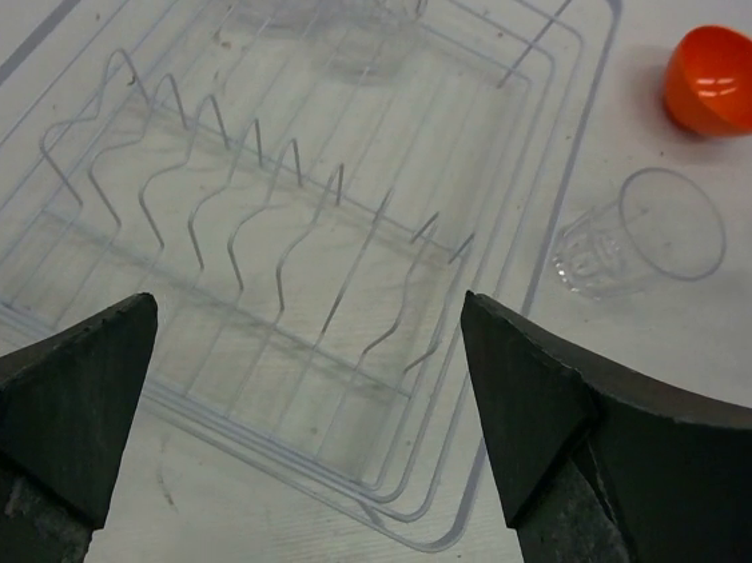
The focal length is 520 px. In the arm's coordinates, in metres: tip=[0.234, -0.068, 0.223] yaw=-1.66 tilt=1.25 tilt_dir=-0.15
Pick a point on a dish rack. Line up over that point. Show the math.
Dish rack: pixel (307, 215)
Spot straight below the gripper: (254, 409)
Gap right in the picture ≈ 0.032 m
Gap up in the picture ≈ 0.140 m
Picture right, in the arm's axes = (cos(yaw), sin(yaw)) = (cos(-1.66), sin(-1.66)) = (-0.089, -0.996)
Picture up, in the arm's axes = (-sin(yaw), cos(yaw)) = (0.996, -0.089)
Move = gap right * picture right + gap up * picture up = 0.032 * (-0.089, -0.996) + 0.140 * (0.996, -0.089) = (0.137, -0.044) m
Goal = tip + move = (0.234, -0.068) + (0.137, -0.044) = (0.371, -0.112) m
Length of the move = sqrt(0.137^2 + (-0.044)^2) = 0.144 m
Already lined up (within 0.02 m)? 0.144 >= 0.02, so no
